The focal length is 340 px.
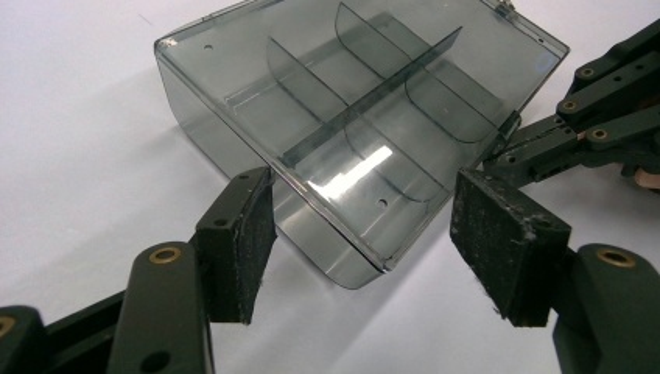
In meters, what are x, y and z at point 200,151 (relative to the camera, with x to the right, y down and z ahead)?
(-0.063, -0.017, 0.164)

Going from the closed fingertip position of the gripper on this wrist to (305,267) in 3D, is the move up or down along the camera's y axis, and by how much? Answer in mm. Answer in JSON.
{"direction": "down", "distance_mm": 33}

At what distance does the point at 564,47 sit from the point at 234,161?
197 millimetres

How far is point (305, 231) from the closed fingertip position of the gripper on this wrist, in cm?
3.2

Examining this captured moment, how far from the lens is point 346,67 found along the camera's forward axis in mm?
216

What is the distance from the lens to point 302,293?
0.473 feet

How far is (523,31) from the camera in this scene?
0.203 m

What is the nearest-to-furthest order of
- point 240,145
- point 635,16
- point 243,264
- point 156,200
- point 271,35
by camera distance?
point 243,264 < point 240,145 < point 156,200 < point 271,35 < point 635,16

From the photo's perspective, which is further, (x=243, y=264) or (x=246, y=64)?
(x=246, y=64)

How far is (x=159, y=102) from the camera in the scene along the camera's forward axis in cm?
17.4

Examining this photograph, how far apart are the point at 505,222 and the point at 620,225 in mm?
197

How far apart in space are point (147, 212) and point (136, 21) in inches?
4.88

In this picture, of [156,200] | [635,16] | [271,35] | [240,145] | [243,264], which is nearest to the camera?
[243,264]

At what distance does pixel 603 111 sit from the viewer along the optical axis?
0.549 feet

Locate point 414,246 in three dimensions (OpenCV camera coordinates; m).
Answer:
(0.042, 0.030, 0.168)

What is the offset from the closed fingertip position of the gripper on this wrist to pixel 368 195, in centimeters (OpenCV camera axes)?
(0.9, 0.2, 6.0)

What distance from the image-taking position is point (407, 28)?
25.2 centimetres

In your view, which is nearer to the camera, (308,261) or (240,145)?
(240,145)

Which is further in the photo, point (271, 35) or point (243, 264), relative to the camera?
point (271, 35)

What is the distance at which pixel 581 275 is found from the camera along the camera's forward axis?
2.42 inches

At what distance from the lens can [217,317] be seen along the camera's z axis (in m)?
0.075

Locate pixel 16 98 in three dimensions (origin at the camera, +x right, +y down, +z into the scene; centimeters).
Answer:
(-14.8, -4.2, 15.8)

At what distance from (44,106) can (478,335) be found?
230 millimetres

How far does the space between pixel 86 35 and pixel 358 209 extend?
176 millimetres

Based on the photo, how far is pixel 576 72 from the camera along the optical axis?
175 millimetres

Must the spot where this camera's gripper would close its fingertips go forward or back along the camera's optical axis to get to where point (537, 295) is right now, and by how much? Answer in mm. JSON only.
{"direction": "back", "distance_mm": 41}

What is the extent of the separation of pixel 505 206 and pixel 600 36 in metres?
0.350
